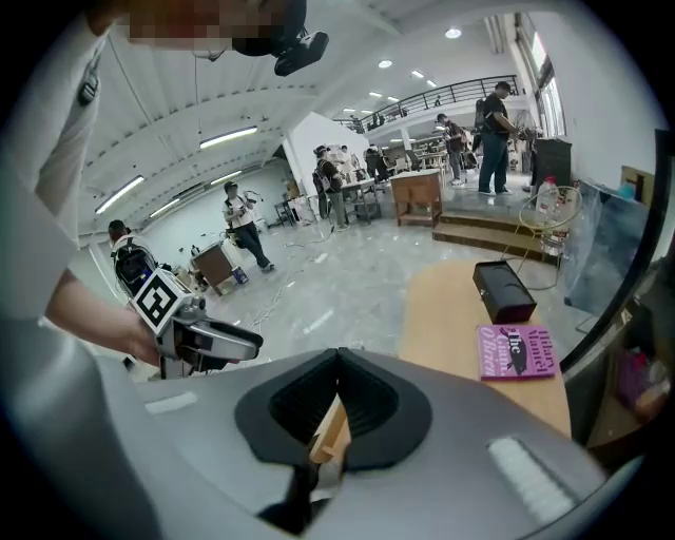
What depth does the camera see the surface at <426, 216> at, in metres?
2.091 metres
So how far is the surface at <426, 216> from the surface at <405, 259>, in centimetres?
100.1 centimetres
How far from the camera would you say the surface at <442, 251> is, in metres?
1.527 metres
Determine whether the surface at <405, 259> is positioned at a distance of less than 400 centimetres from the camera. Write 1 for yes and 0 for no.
1
